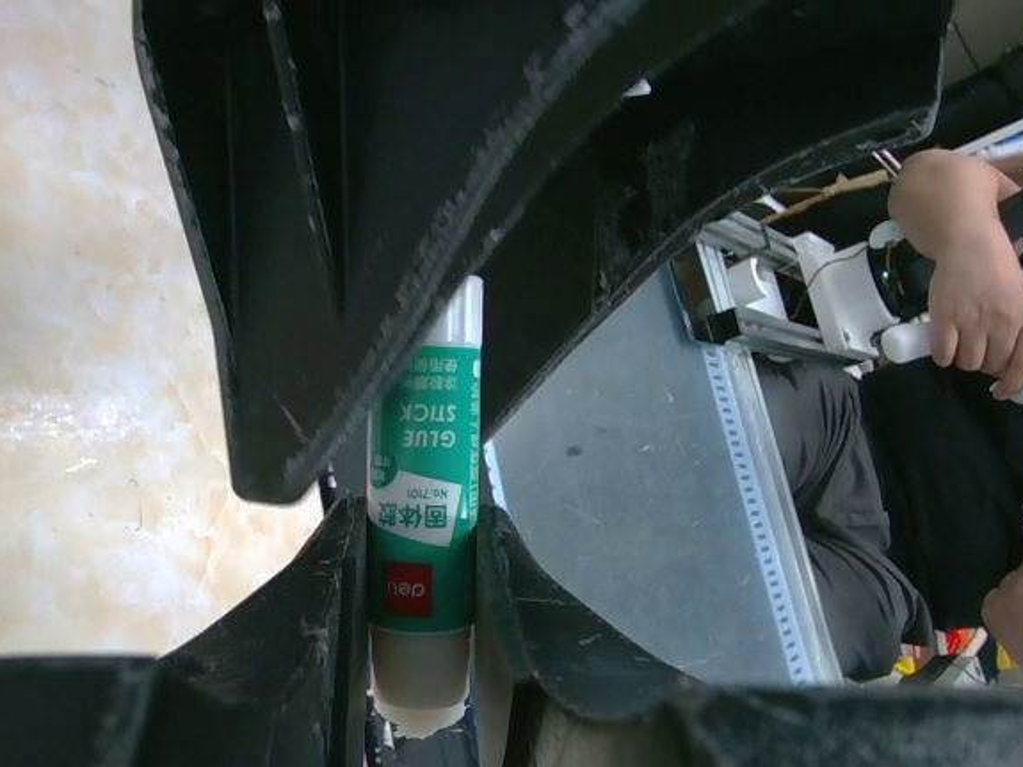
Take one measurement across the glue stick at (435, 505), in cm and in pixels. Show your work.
Physical span ≈ 1.8 cm
Edge pixels: (368, 503), (477, 507)
Span in pixels = sqrt((477 - 368)^2 + (507 - 503)^2) = 109 px
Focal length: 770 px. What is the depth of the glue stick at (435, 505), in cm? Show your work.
Distance = focal length * physical span / span in pixels = 770 * 1.8 / 109 = 12.7 cm
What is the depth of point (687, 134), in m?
0.144
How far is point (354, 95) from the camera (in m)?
0.104
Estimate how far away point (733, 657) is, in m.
0.608
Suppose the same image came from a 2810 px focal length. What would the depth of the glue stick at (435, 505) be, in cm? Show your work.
Distance = focal length * physical span / span in pixels = 2810 * 1.8 / 109 = 46.4 cm
